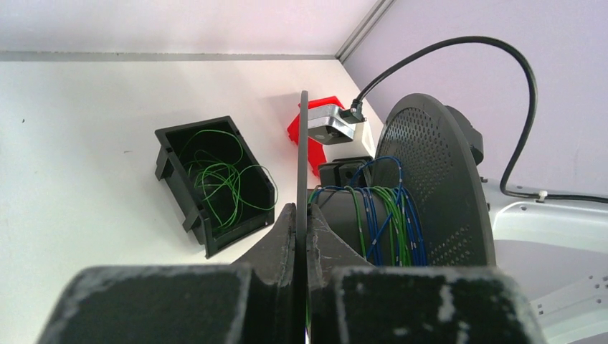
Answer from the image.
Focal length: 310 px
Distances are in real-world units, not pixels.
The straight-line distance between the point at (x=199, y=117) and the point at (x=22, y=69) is 25cm.
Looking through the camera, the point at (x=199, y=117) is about 56cm away.
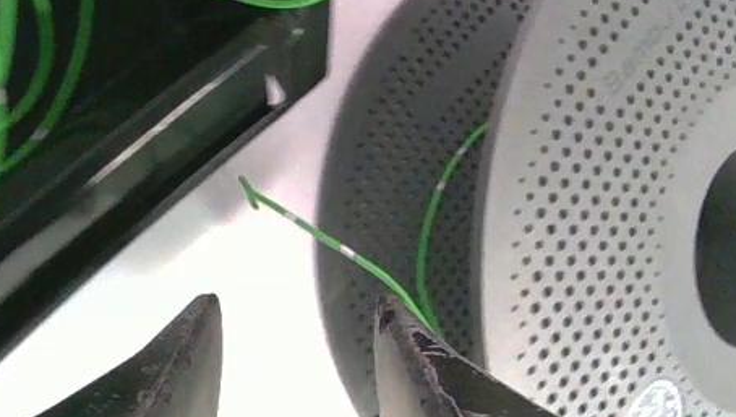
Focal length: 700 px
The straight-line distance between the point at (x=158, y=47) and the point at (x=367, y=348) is 10cm.
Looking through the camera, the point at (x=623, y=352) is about 16cm away.
